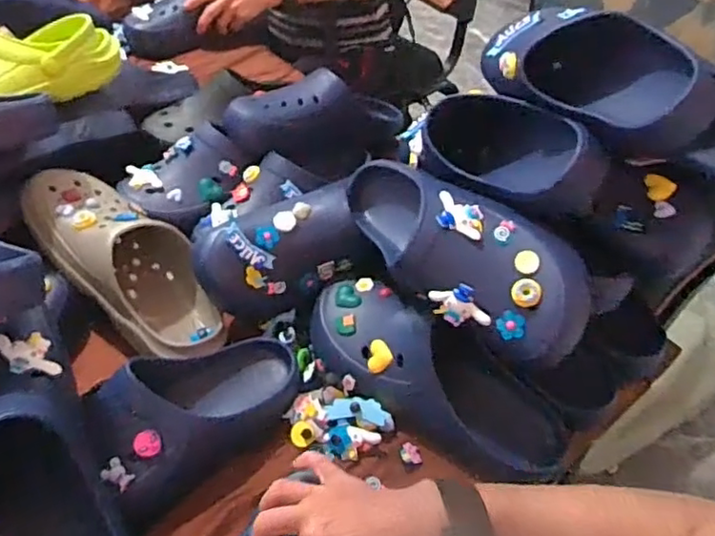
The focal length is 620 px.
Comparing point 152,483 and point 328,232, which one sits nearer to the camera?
point 152,483

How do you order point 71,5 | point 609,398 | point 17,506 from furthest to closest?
point 71,5, point 609,398, point 17,506

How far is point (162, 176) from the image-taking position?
792 millimetres

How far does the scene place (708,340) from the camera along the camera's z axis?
3.954ft

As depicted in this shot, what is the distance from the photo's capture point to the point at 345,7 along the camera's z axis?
1185 mm

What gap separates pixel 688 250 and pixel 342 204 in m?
0.355

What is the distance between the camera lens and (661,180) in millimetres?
597

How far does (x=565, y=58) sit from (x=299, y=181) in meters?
0.332

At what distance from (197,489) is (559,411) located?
1.179 ft

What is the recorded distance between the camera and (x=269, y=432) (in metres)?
0.614

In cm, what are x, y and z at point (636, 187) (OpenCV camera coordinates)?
(27.4, -7.9, 60.5)

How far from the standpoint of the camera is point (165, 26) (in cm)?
110.5

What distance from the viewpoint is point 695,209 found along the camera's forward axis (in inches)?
23.33

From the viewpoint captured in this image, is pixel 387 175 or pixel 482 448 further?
pixel 387 175

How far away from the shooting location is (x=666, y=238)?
0.605 m

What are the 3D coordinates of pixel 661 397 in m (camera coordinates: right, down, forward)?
(0.565, 0.240, 1.145)

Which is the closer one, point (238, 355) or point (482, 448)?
point (482, 448)

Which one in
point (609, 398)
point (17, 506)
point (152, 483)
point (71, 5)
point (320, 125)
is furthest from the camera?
point (71, 5)

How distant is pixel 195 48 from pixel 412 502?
38.67 inches

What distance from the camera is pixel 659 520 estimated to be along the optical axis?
423mm

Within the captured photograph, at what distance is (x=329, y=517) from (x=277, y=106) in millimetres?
543

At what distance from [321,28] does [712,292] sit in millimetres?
1051

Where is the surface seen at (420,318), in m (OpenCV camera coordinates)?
(0.063, 0.049, 0.608)
